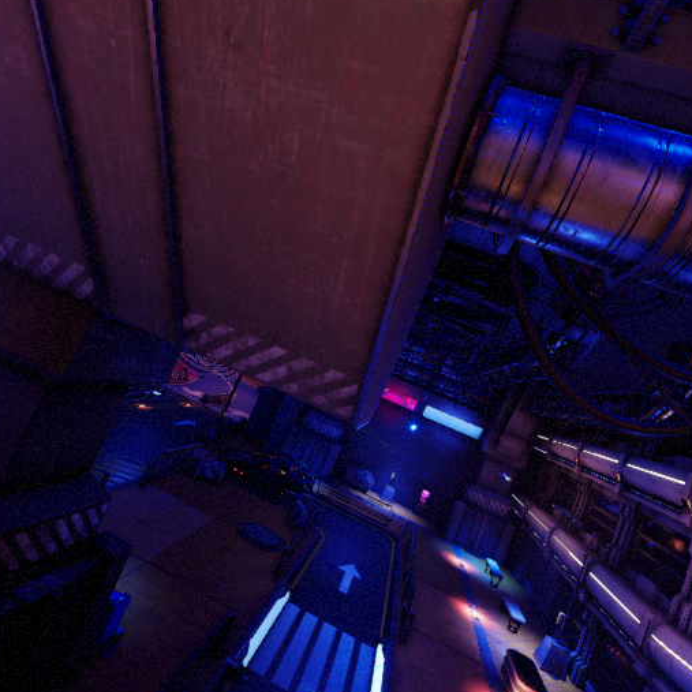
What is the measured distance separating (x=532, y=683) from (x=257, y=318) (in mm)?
16900

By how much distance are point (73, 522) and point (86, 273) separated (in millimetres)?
5099

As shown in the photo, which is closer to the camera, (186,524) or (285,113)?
(285,113)

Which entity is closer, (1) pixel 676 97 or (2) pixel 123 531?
(1) pixel 676 97

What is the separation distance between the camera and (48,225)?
624 centimetres

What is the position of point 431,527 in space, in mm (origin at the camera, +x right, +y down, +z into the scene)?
(6180, 12832, 31901)

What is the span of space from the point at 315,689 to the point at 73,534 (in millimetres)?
8020

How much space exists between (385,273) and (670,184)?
321 cm

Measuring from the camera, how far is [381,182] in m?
3.97

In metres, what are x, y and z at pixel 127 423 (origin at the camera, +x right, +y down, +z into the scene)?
(-13.22, 4.61, 27.24)

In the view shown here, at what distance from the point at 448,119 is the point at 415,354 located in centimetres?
3064

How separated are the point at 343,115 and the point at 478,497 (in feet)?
102

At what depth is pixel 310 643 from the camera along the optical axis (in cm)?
1423

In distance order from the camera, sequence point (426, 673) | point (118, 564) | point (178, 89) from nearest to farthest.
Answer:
point (178, 89) → point (118, 564) → point (426, 673)

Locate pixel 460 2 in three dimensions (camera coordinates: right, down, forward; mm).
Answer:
(825, -2476, 2964)

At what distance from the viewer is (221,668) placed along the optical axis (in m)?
11.6

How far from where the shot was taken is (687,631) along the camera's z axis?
13396 mm

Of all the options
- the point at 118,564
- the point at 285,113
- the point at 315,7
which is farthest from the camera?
the point at 118,564

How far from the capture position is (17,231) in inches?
260

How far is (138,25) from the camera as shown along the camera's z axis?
4.00 meters

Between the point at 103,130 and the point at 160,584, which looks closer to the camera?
the point at 103,130

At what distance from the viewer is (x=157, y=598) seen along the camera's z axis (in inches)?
514

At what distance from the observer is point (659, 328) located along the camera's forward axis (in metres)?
12.5
